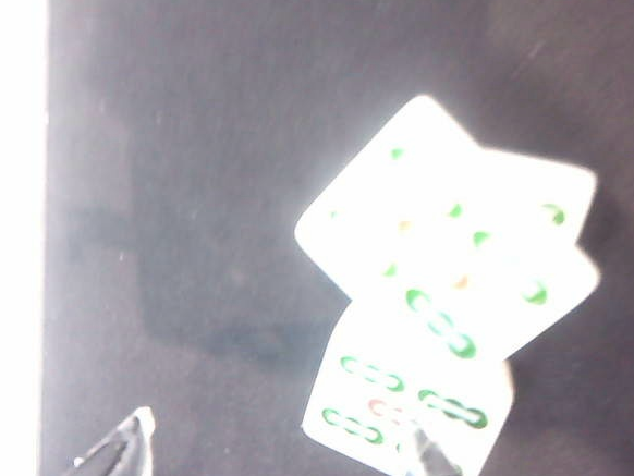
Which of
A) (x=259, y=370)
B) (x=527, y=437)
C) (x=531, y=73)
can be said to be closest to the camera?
(x=531, y=73)

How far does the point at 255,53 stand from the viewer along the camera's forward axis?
13.5 centimetres

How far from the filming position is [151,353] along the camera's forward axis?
0.169 meters

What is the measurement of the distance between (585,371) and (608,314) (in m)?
0.017

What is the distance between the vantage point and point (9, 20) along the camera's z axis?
0.519ft

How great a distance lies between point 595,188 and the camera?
0.390 ft

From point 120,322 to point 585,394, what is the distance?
5.68 inches

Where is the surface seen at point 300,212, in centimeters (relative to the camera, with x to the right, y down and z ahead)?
(-0.5, -0.7, 14.2)

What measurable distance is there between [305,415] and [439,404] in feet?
0.173

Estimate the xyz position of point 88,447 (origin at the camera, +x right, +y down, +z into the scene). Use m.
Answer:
(-0.086, 0.079, 0.188)

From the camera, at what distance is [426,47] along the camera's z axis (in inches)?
4.82

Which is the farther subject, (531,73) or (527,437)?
(527,437)

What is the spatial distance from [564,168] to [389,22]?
56 millimetres

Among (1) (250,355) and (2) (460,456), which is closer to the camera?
(2) (460,456)

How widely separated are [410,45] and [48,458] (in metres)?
0.201

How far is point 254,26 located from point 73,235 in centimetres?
9.2

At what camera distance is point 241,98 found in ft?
0.456

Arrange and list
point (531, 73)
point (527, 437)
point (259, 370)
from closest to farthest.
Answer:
point (531, 73)
point (527, 437)
point (259, 370)

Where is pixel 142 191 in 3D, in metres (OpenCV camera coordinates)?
(-0.055, -0.015, 0.155)

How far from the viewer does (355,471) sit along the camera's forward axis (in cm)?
15.6

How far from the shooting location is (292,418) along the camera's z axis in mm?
159

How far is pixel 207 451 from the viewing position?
172 millimetres

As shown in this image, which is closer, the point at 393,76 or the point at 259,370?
the point at 393,76
